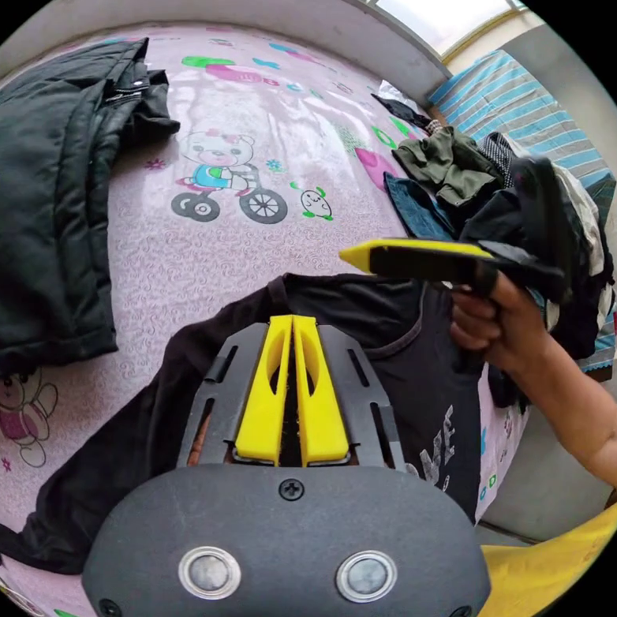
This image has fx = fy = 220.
Relative to the camera, the spot at pixel 231,323 sits at a depth of 199 millimetres.
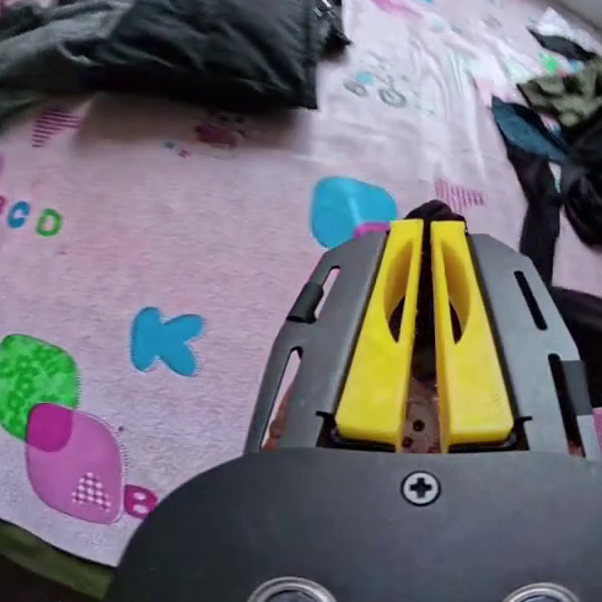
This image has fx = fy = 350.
Relative to the camera, the spot at pixel 424,129 sits at a depth of 622 millimetres.
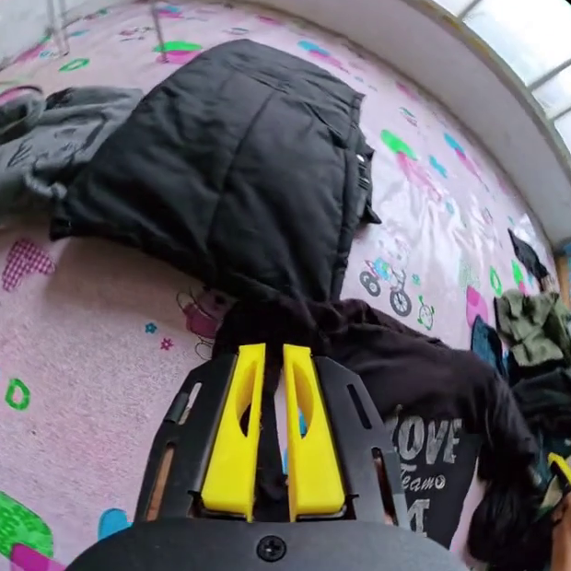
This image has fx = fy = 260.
Relative to the camera, the spot at pixel 286,192 sits at a depth of 342 millimetres.
